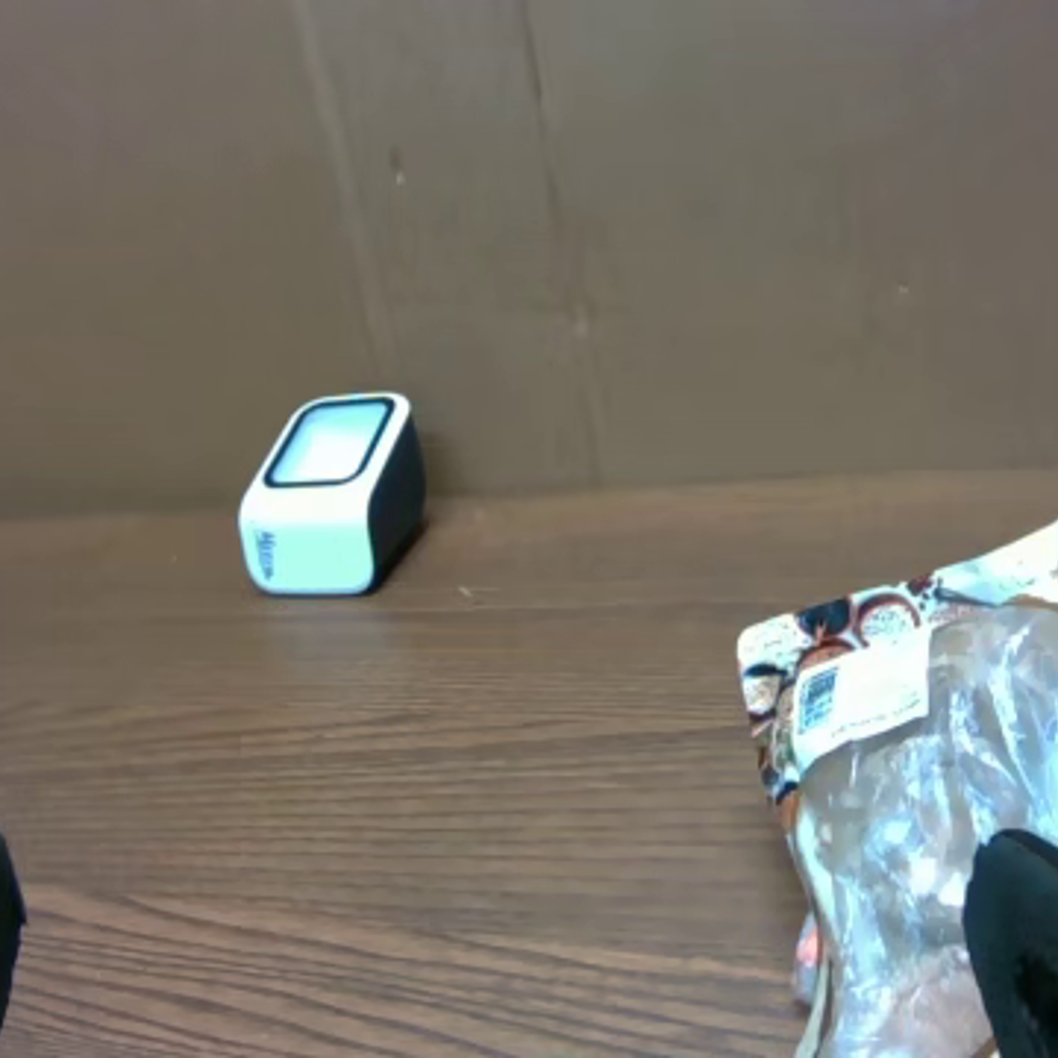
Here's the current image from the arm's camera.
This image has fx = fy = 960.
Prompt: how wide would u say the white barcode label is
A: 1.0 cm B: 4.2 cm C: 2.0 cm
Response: B: 4.2 cm

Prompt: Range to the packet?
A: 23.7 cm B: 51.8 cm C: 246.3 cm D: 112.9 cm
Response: A: 23.7 cm

